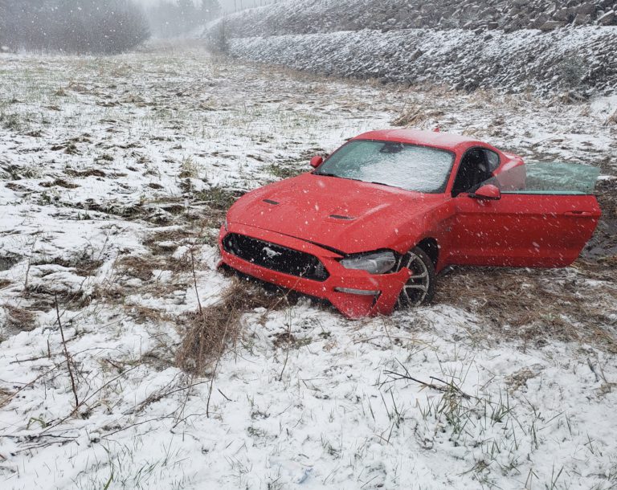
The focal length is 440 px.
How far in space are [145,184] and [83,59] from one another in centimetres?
2703

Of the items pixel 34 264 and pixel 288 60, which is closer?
pixel 34 264

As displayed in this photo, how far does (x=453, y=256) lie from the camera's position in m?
4.11

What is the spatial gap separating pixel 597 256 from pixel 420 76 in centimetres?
1467

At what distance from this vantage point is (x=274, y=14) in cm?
4772

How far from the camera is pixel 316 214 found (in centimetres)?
351

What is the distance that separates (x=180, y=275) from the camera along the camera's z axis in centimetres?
399

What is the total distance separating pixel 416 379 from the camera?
2.66 m

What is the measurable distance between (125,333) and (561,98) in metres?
13.3

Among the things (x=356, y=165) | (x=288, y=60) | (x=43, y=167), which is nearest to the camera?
(x=356, y=165)

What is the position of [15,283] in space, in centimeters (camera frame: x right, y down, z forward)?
(-235, 31, 353)

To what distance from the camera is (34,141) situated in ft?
23.8

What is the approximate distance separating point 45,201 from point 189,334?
334 centimetres

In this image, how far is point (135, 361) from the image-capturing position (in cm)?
277

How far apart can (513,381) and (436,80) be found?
644 inches

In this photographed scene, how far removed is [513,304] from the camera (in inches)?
150

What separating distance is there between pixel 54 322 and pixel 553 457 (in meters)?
3.20

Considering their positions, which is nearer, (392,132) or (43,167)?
(392,132)

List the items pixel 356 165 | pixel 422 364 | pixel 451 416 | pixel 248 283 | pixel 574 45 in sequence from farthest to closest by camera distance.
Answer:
1. pixel 574 45
2. pixel 356 165
3. pixel 248 283
4. pixel 422 364
5. pixel 451 416

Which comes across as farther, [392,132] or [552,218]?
[392,132]

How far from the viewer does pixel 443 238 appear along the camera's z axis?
12.7 ft

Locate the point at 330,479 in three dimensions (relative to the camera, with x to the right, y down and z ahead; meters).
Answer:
(0.10, 1.09, 2.03)

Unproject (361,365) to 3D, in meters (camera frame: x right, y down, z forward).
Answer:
(0.34, 0.77, 2.81)
